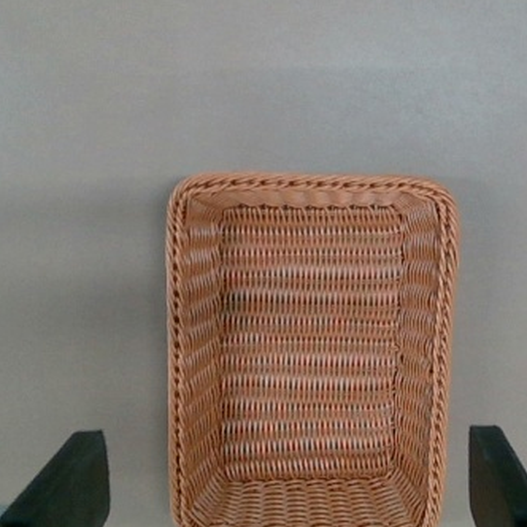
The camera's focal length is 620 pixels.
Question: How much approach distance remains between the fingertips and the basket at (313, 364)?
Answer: 41.0cm ahead.

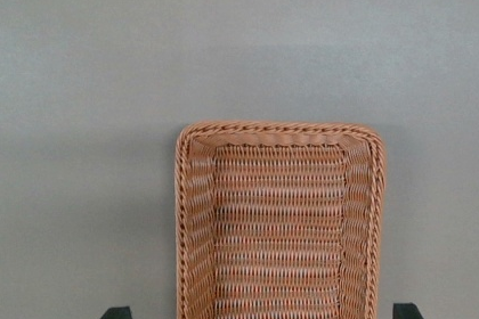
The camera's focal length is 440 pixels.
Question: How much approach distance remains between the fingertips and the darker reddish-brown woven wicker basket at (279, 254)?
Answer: 41.0cm ahead.

